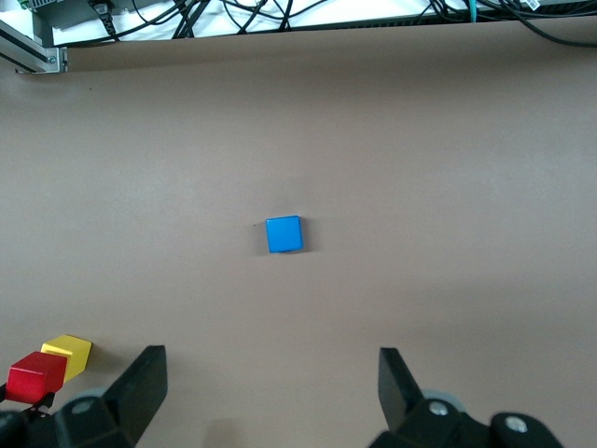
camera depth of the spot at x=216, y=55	23in.
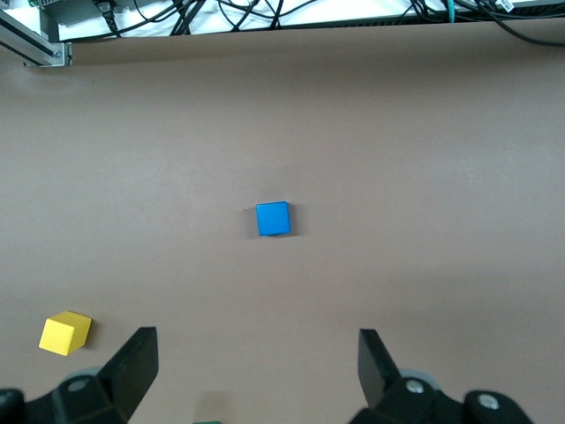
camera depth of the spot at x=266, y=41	23in.
